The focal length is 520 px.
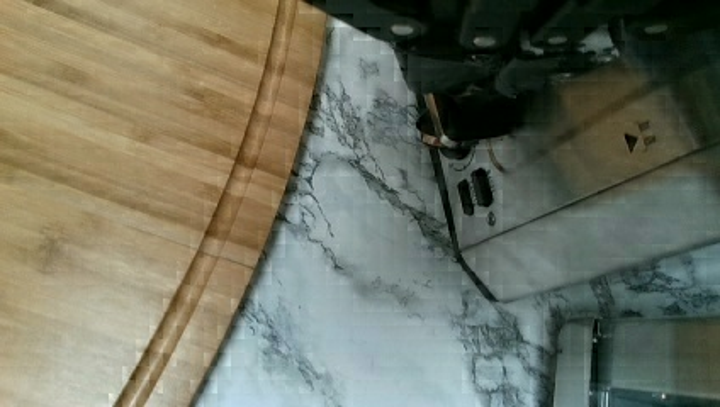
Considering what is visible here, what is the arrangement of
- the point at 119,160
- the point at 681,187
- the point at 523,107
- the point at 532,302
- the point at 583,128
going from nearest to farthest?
the point at 681,187 < the point at 583,128 < the point at 523,107 < the point at 119,160 < the point at 532,302

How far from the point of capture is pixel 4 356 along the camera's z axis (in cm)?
20.0

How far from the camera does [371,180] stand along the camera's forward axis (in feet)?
0.911

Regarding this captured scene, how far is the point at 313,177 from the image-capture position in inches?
10.63

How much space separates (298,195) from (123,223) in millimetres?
81

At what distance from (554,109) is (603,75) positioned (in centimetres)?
2.3

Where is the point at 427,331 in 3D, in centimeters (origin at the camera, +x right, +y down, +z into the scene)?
(2.9, 6.7, 26.2)

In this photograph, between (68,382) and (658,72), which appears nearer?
(658,72)

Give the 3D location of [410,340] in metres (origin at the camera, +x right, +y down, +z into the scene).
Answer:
(0.021, 0.070, 0.259)

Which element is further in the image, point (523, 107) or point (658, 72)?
point (523, 107)

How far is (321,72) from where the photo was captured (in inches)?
11.33

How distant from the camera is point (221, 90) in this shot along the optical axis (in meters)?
0.251

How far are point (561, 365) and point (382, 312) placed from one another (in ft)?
0.276

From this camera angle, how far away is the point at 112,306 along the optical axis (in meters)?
0.214

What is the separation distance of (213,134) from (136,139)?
33mm

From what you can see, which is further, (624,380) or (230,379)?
(230,379)

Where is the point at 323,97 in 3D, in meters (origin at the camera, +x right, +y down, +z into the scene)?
(-0.024, -0.055, 0.284)

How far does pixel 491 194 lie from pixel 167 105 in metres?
0.152

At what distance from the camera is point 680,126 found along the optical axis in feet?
0.444

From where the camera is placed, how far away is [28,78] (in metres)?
0.230

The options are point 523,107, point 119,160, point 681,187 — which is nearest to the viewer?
point 681,187

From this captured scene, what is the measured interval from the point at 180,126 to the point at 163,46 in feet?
0.135

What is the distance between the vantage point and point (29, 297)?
0.208 metres
